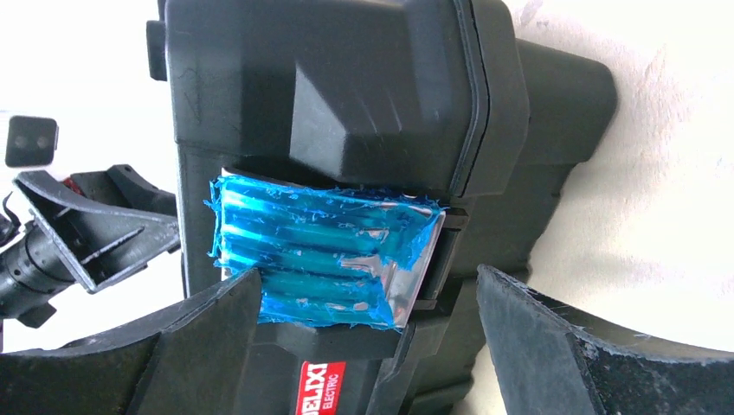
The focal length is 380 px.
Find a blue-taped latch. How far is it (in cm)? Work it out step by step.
Location: (338, 244)
Edges: (214, 244), (425, 268)
Size in pixels = sqrt((425 - 214)**2 + (268 - 244)**2) = 212 px
Actual size ~ 8.2 cm
Depth = focal length * actual size / size in pixels = 380 * 8.2 / 212 = 14.7 cm
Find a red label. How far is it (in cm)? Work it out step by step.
Location: (319, 385)
Edges: (299, 385), (339, 391)
Size in pixels = sqrt((339 - 299)**2 + (391 - 385)**2) = 40 px
Actual size ~ 2.4 cm
Depth = focal length * actual size / size in pixels = 380 * 2.4 / 40 = 22.8 cm
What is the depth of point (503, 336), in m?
0.12
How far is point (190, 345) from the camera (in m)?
0.09
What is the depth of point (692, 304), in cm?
16.5
